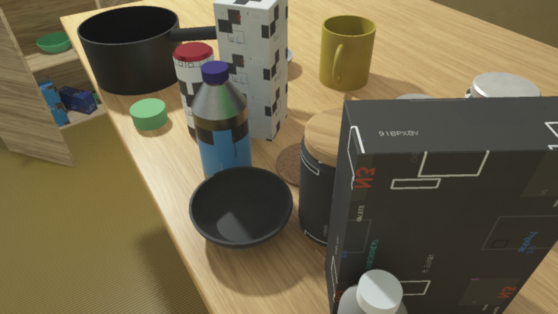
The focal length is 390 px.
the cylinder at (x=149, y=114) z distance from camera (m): 0.59
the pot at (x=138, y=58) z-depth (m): 0.63
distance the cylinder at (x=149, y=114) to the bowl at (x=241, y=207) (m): 0.23
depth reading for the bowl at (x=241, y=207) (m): 0.47
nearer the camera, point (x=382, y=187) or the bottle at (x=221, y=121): point (x=382, y=187)
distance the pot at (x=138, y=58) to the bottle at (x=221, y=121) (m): 0.29
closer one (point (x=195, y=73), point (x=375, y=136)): point (x=375, y=136)
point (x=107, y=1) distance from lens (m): 1.43
